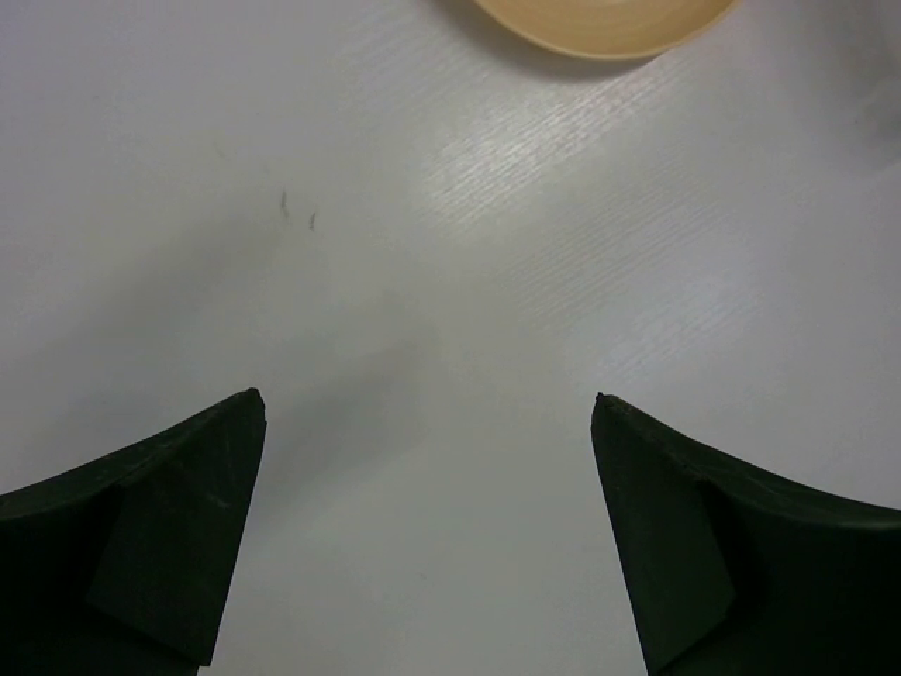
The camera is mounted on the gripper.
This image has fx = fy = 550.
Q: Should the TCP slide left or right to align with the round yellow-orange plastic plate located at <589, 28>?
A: From what I can see, right.
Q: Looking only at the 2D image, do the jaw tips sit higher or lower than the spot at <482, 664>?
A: The jaw tips are higher in the 2D image.
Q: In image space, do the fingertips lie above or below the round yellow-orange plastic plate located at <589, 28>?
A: The fingertips appear below the round yellow-orange plastic plate located at <589, 28> in the frame.
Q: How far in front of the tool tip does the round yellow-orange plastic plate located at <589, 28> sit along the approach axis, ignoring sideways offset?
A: Something like 218 mm.
